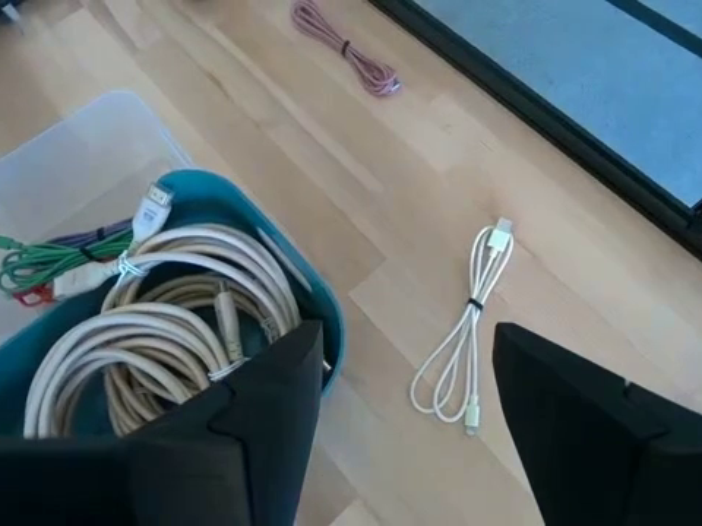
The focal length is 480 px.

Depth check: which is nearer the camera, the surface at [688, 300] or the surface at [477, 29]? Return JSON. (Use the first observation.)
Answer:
{"value": "surface at [688, 300]"}
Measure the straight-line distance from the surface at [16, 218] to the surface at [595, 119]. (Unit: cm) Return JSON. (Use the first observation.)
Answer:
{"value_cm": 148.5}
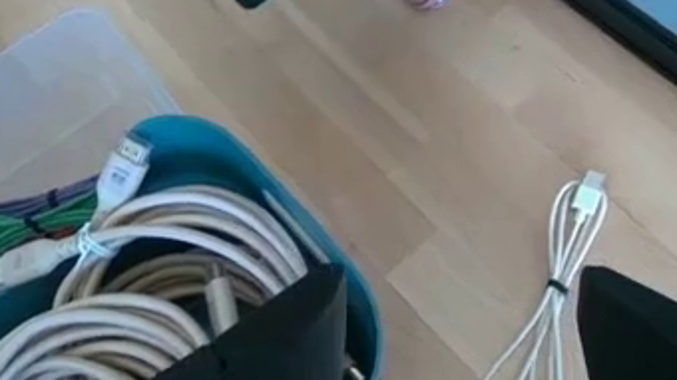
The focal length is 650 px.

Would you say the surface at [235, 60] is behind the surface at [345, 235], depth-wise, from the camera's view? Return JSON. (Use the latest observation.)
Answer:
{"value": true}
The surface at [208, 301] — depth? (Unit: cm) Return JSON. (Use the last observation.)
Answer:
{"value_cm": 36.3}
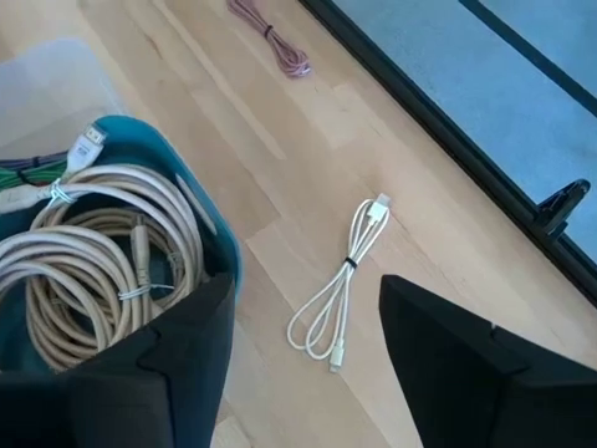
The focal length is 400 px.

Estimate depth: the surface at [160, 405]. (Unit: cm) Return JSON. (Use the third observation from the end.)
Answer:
{"value_cm": 35.7}
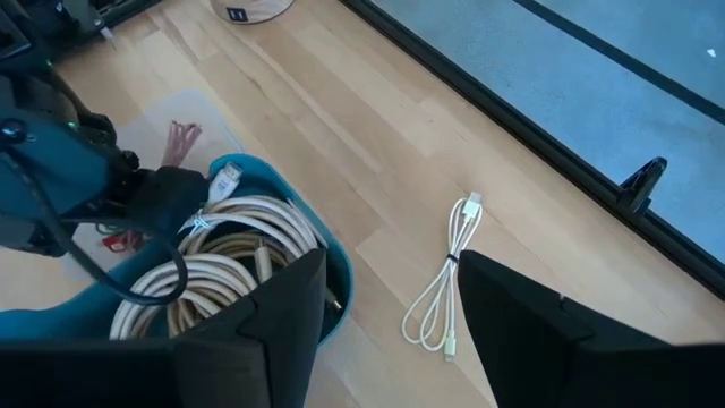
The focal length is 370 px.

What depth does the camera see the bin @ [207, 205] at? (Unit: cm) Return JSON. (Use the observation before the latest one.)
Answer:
{"value_cm": 29.4}
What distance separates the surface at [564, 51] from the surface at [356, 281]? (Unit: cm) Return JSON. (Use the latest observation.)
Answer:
{"value_cm": 165.5}
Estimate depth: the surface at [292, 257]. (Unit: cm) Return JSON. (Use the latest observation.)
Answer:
{"value_cm": 32.6}
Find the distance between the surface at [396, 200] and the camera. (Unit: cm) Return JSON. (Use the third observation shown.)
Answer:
{"value_cm": 43.2}
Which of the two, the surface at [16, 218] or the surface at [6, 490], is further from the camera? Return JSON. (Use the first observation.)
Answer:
{"value": "surface at [16, 218]"}
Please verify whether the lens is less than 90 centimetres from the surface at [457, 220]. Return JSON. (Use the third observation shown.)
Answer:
{"value": true}
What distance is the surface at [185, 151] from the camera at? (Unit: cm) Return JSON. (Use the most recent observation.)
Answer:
{"value_cm": 47.3}
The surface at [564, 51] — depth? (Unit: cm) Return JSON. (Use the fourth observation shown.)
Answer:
{"value_cm": 158.1}
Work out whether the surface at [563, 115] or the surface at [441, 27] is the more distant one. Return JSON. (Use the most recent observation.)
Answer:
{"value": "surface at [441, 27]"}
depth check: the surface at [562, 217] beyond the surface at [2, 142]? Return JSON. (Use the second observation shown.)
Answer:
{"value": false}
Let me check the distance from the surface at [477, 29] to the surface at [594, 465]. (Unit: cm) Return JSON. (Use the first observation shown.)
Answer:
{"value_cm": 177.4}
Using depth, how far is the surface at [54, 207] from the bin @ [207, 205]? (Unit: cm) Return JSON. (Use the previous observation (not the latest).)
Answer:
{"value_cm": 13.4}
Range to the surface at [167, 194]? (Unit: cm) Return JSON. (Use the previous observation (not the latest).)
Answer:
{"value_cm": 30.4}
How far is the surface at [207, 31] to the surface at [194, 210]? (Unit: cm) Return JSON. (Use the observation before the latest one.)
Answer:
{"value_cm": 28.2}
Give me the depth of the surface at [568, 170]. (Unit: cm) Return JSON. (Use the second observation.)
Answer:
{"value_cm": 41.8}
